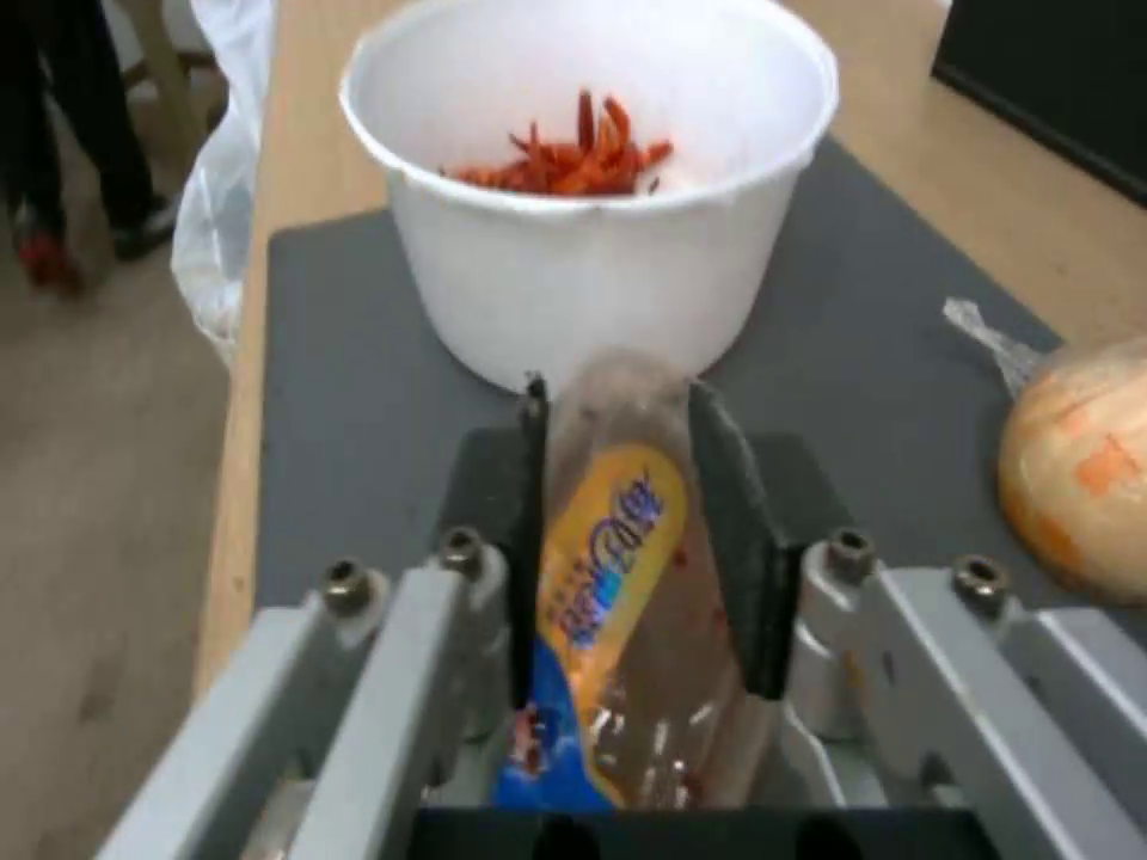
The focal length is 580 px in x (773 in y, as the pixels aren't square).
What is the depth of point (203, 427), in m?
1.308
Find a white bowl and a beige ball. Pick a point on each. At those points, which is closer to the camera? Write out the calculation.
White bowl: pixel (599, 262), depth ≈ 23.4 cm
Beige ball: pixel (1074, 477), depth ≈ 21.2 cm
Depths: 21.2 < 23.4
Answer: beige ball
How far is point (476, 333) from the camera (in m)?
0.274
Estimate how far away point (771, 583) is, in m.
0.092
